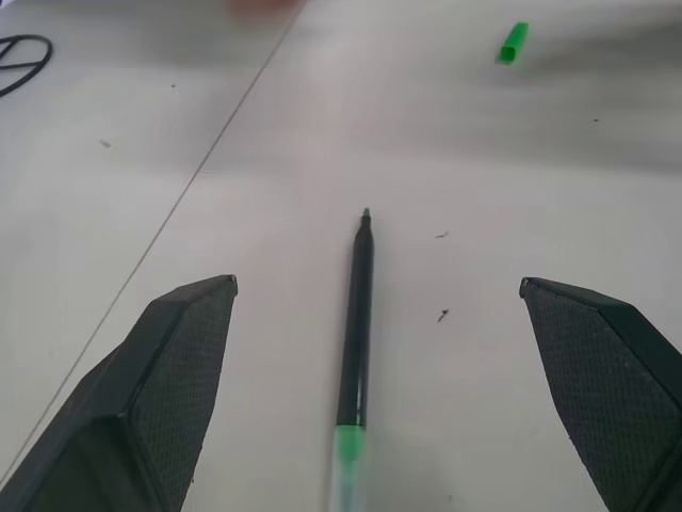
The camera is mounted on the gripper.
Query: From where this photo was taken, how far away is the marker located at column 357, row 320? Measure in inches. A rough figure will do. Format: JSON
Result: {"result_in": 7}
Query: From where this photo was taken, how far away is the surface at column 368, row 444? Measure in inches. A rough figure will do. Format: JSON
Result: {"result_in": 6}
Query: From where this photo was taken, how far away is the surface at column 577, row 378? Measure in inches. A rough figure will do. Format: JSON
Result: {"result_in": 3}
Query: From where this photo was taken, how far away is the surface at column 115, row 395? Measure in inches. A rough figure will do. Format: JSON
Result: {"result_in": 2}
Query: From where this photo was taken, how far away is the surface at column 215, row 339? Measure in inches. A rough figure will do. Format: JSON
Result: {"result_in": 4}
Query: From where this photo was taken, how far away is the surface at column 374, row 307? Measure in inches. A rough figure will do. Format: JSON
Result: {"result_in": 7}
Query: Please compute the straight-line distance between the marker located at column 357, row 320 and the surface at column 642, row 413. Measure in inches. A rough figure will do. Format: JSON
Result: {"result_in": 4}
